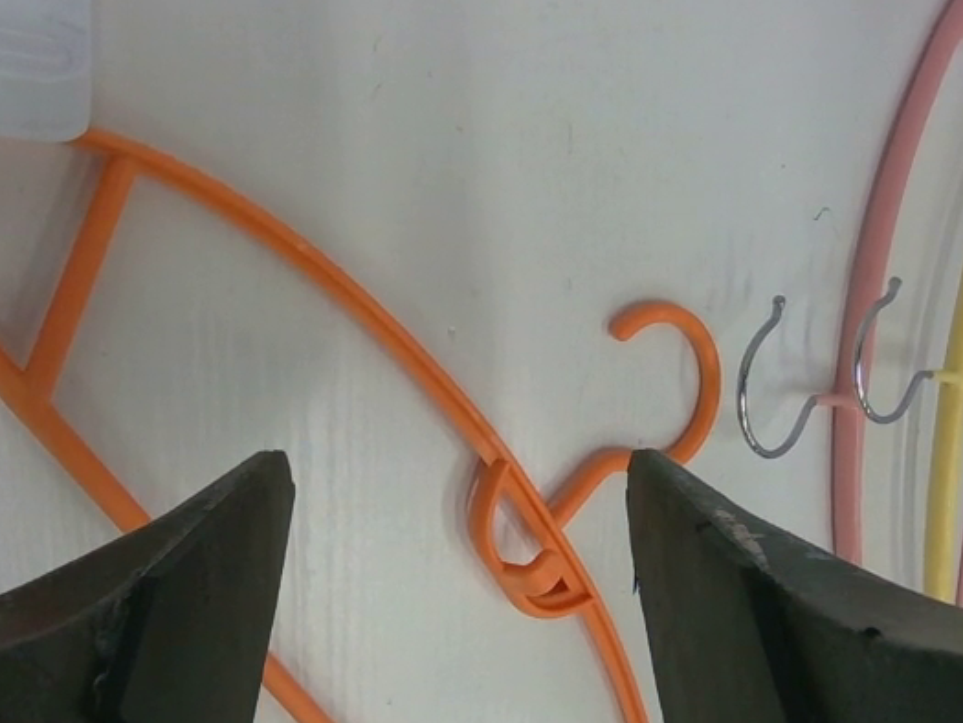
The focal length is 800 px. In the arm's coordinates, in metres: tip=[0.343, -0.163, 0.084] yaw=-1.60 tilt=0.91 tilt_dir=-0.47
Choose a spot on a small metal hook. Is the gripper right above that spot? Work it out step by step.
Small metal hook: pixel (894, 283)
Spot straight below the gripper: (327, 419)
Gap right in the image ≈ 0.242 m
Gap up in the image ≈ 0.037 m
Image right, in the arm's axes = (cos(yaw), sin(yaw)) = (cos(-1.60), sin(-1.60)) = (-0.029, -1.000)
Image up, in the arm's axes = (-sin(yaw), cos(yaw)) = (1.000, -0.029)
Move = gap right × image right + gap up × image up = 0.242 × (-0.029, -1.000) + 0.037 × (1.000, -0.029) = (0.030, -0.243) m
Target = tip + move = (0.343, -0.163) + (0.030, -0.243) = (0.373, -0.406) m
Length of the move = √(0.030² + (-0.243)²) = 0.245 m
Lined up (within 0.02 m)? 0.245 ≥ 0.02, so no
